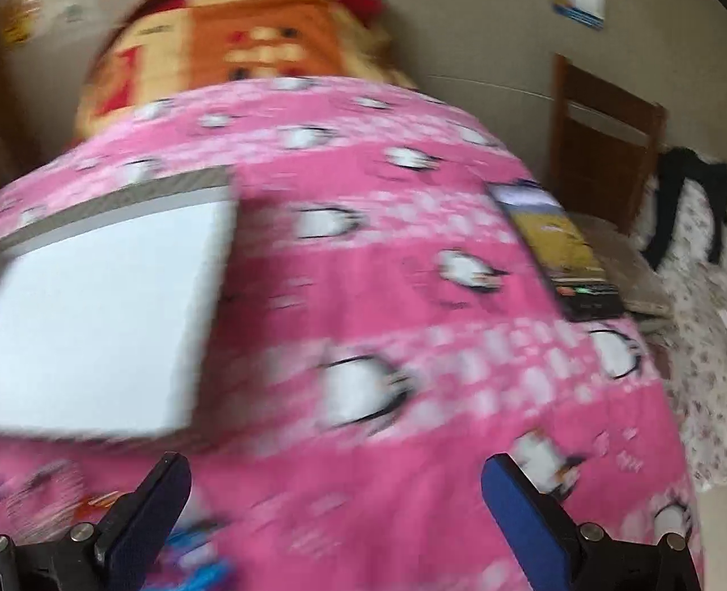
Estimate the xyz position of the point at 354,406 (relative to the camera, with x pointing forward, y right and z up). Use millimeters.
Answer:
(172, -4, -56)

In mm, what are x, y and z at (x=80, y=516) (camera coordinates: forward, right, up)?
(110, -150, -110)

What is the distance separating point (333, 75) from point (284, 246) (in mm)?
361

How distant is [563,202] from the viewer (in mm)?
795

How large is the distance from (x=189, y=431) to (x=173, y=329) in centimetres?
8.5

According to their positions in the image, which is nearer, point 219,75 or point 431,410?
point 431,410

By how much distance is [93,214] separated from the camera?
0.857ft

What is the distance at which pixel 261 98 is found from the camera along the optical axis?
39.3 centimetres

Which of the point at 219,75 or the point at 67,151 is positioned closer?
the point at 219,75

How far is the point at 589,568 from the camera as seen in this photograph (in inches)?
1.78

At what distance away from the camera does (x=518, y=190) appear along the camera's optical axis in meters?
0.317

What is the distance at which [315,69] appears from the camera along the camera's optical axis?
1.465 ft

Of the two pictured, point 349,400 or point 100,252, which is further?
point 100,252

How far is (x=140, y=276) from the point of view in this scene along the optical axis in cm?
22.8

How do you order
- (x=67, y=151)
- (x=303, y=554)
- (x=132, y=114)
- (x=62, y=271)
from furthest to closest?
(x=67, y=151)
(x=132, y=114)
(x=62, y=271)
(x=303, y=554)

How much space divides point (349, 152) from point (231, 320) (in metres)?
0.213

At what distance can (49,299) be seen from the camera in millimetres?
215

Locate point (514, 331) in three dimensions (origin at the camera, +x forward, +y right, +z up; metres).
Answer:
(0.210, 0.097, -0.020)

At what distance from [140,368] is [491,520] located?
21.4 centimetres

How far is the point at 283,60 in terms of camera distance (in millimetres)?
440

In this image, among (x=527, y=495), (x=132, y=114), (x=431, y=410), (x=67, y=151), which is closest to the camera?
(x=527, y=495)

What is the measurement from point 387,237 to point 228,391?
0.513 ft

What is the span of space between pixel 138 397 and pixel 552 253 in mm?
313
